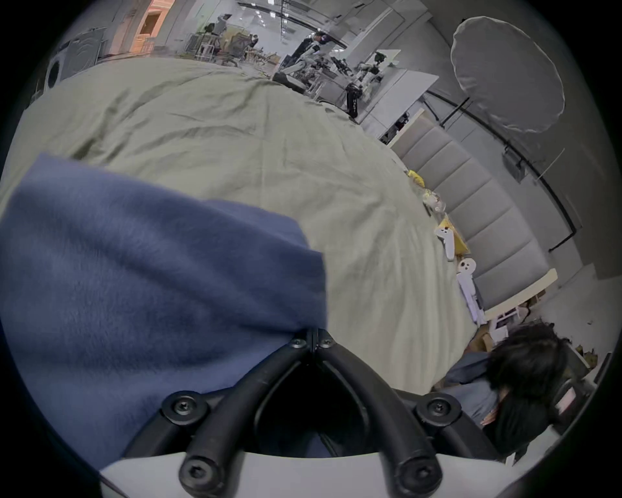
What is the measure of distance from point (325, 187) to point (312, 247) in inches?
4.52

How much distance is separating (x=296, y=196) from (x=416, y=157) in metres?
1.049

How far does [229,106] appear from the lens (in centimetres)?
24.3

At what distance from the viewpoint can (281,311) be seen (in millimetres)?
112

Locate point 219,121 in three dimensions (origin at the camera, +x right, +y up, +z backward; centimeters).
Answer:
(-13.2, 18.5, -20.3)

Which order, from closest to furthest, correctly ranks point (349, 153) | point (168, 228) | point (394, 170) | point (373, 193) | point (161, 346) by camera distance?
point (161, 346) < point (168, 228) < point (373, 193) < point (349, 153) < point (394, 170)

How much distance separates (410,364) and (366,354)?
7.8 cm

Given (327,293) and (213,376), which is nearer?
(213,376)

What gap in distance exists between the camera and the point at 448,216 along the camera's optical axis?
0.717m

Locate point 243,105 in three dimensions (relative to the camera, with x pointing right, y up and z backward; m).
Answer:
(-0.133, 0.285, -0.275)

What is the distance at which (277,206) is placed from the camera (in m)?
0.176

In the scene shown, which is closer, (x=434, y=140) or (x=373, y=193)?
(x=373, y=193)

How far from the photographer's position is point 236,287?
4.19 inches

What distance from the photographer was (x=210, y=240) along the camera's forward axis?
105 mm

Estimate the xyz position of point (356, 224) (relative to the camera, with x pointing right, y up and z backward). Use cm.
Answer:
(6.1, 3.4, -24.1)

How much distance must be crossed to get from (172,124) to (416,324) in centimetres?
40.8

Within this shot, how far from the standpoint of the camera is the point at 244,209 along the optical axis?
14.8 cm

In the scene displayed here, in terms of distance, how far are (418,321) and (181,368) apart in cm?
26.3

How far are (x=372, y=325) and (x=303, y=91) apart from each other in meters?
4.202

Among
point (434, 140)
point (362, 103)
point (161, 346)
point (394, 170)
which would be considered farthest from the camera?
point (362, 103)

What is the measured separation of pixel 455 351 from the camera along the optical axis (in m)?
0.243

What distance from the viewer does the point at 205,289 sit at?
98 mm

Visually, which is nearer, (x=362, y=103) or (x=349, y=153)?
(x=349, y=153)
